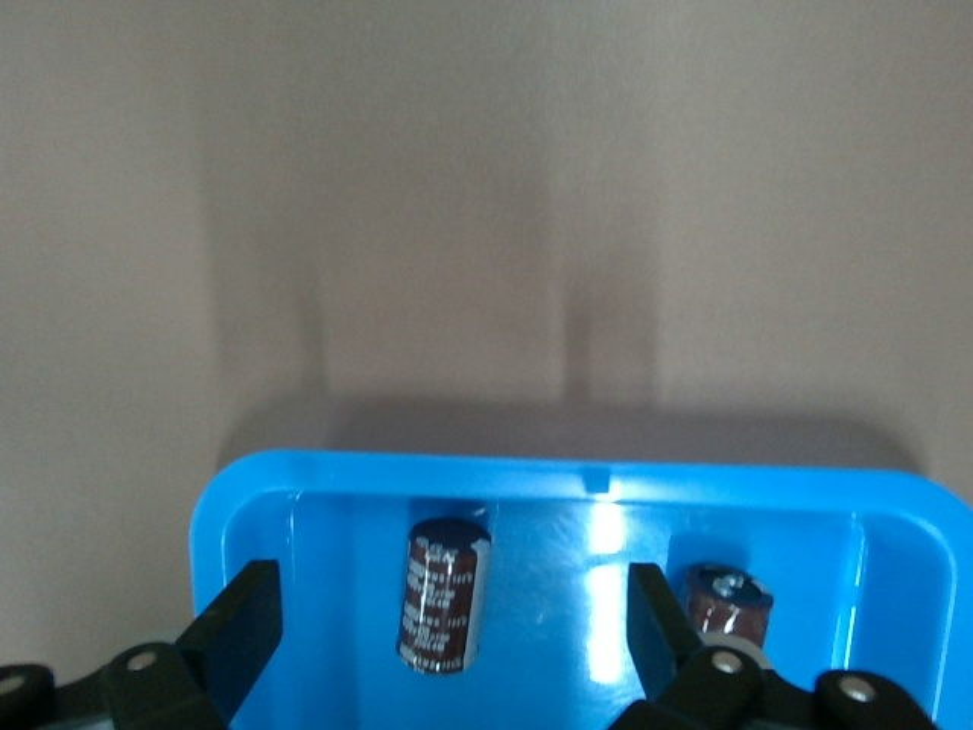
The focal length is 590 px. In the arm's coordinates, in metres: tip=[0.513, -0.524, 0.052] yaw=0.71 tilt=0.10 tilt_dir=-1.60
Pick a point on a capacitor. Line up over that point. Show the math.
Capacitor: pixel (447, 566)
Spot straight below the gripper: (467, 540)
Offset right in the picture ≈ -0.006 m
Offset up in the picture ≈ -0.005 m
Picture right, in the arm's axes = (cos(yaw), sin(yaw)) = (cos(0.71), sin(0.71)) = (0.758, 0.652)
Picture up, in the arm's axes = (-sin(yaw), cos(yaw)) = (-0.652, 0.758)
Move = offset right * picture right + offset up * picture up = -0.006 * (0.758, 0.652) + (-0.005) * (-0.652, 0.758) = (-0.001, -0.008) m
New position = tip + move = (0.513, -0.524) + (-0.001, -0.008) = (0.512, -0.532) m
Length of the move = sqrt((-0.001)^2 + (-0.008)^2) = 0.008 m
Lined up already (within 0.02 m)? 0.008 < 0.02, so yes
